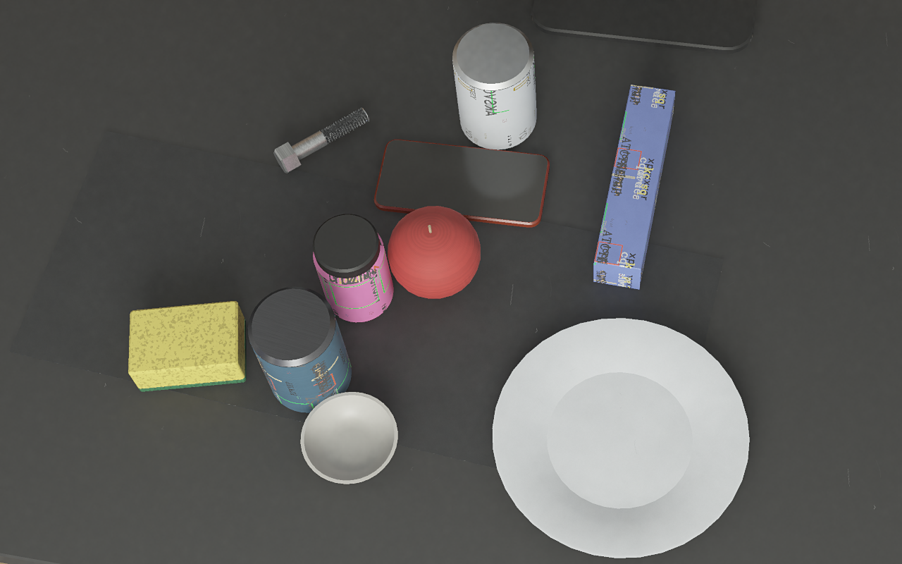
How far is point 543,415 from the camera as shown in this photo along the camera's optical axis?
133.4cm

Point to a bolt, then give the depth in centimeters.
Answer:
[318,140], 146.4 centimeters

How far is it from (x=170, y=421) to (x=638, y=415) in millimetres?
414

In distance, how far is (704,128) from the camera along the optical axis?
1.462 metres

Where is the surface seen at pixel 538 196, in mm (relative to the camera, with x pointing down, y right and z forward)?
(-80, 81, 1431)

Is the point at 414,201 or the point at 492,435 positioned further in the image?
the point at 414,201

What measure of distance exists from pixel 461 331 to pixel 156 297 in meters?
0.287

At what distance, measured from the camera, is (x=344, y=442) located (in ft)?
4.394

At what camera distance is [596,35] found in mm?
1509

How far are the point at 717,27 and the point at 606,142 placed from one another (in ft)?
0.543

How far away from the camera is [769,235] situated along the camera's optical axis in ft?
4.610

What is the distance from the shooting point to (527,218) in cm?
142.1

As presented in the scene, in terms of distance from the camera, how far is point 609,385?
4.413 ft

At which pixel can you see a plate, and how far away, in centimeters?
[620,438], 132.2 centimeters

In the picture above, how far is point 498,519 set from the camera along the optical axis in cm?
130.3

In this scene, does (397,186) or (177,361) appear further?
(397,186)

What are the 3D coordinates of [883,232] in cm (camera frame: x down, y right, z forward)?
(-4.5, 39.4, 139.8)

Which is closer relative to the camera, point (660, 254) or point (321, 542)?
point (321, 542)

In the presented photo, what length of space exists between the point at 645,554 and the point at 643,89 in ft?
1.451
